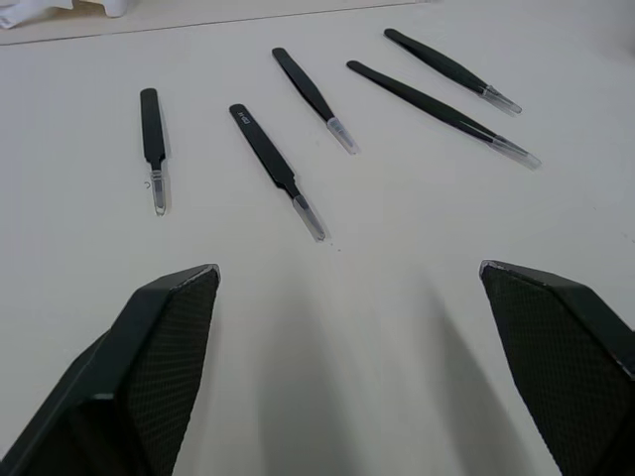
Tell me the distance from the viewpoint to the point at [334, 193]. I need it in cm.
16.9 cm
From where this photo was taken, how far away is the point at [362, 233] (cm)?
15.3 cm
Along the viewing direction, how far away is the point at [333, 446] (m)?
0.103 m
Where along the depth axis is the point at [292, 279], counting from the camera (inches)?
5.5 in
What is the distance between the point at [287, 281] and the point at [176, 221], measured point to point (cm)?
5.7 cm
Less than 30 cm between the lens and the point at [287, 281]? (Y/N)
Y
